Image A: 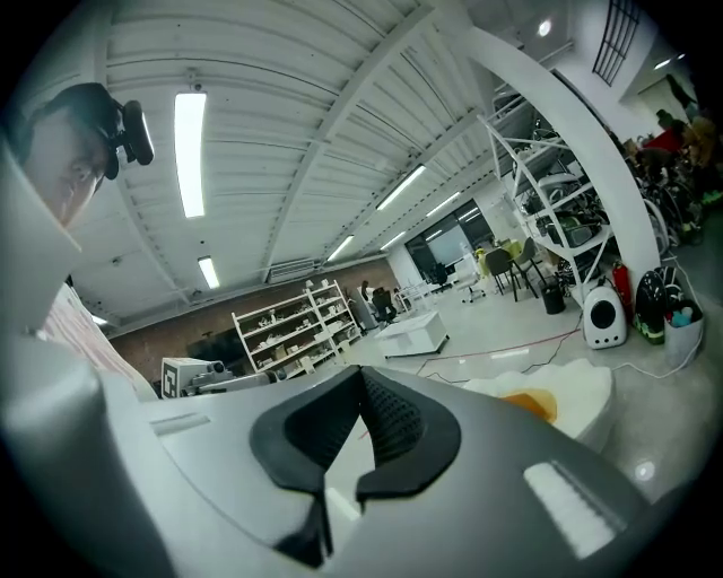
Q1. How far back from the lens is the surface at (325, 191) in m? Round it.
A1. about 2.6 meters

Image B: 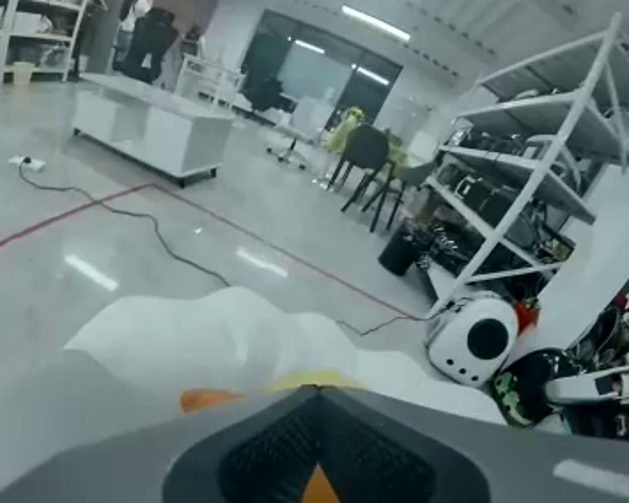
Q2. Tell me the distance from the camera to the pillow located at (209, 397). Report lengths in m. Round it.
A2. about 0.3 meters

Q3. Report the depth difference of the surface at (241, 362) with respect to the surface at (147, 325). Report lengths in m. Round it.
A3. about 0.1 meters

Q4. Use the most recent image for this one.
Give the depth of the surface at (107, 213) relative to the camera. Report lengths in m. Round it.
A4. about 1.0 meters

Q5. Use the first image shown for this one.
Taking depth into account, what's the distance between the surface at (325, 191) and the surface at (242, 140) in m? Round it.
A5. about 1.6 meters

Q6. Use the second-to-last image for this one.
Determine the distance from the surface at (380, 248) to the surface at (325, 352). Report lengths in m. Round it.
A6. about 3.5 meters

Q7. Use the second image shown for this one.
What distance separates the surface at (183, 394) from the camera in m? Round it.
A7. about 0.3 meters

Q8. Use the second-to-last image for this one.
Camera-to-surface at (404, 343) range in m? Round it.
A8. about 2.3 meters

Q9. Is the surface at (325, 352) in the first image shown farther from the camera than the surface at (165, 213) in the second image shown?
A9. yes

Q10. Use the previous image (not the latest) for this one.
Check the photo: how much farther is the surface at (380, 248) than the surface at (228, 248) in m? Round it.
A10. about 2.7 meters

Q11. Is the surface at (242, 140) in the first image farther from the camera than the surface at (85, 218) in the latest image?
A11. yes

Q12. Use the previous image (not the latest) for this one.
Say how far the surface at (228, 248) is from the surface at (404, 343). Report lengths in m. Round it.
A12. about 3.4 meters

